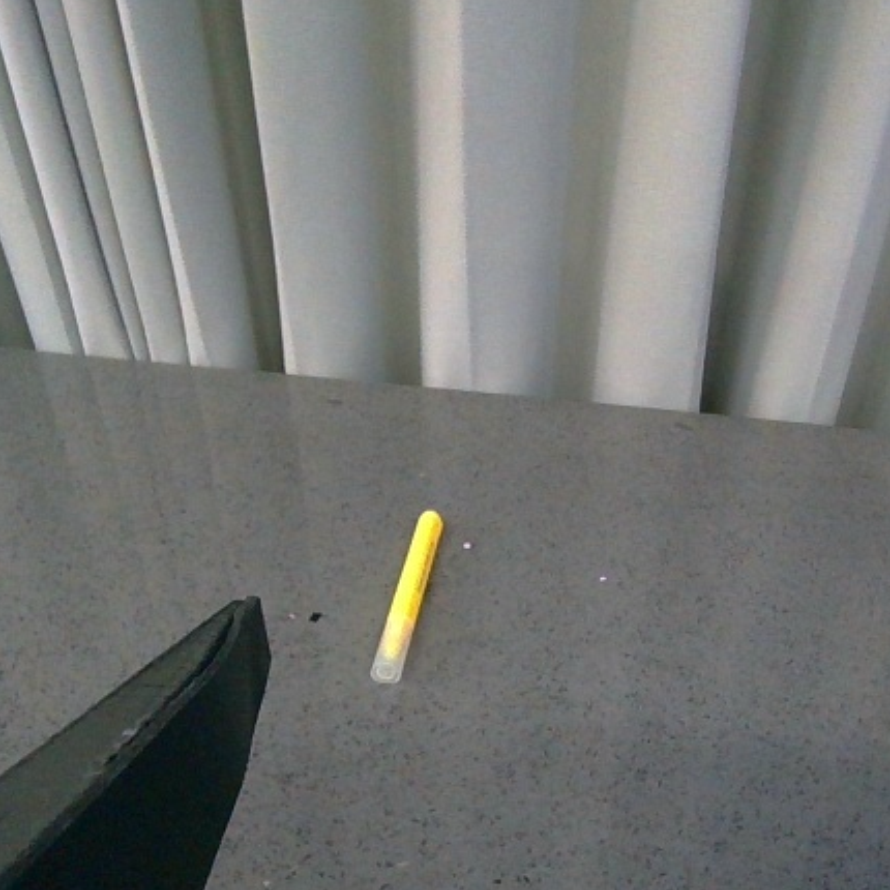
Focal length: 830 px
how much do i slide the jaws over and up or down so they're lined up on the yellow-green pen at column 396, row 638
In the wrist camera view, aligning the jaws with the yellow-green pen at column 396, row 638 takes a move of 7.2 cm to the left and 22.7 cm down.
What's the remaining forward stroke to the yellow-green pen at column 396, row 638?
The along-axis distance from the fingertips to the yellow-green pen at column 396, row 638 works out to 24.9 cm.
